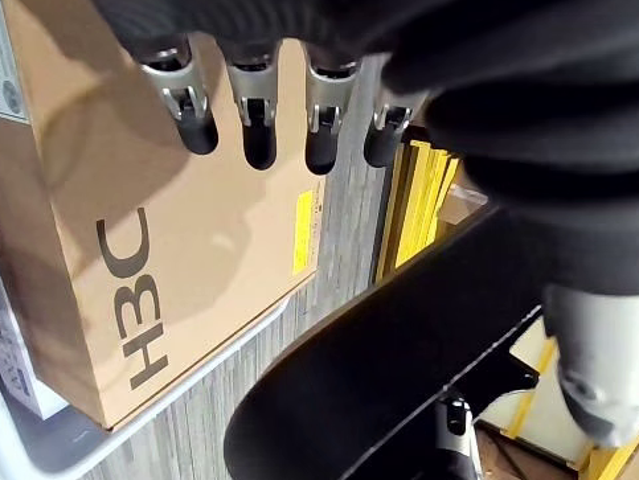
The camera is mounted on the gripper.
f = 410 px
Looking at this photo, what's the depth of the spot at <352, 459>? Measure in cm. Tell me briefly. Around 12.0 centimeters.
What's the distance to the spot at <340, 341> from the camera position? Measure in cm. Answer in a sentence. It's roughly 13.5 centimeters from the lens.
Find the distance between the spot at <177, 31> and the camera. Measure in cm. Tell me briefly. Approximately 8.8 centimeters.
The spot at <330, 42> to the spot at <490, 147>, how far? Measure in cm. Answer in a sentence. I'd say 3.2 centimeters.
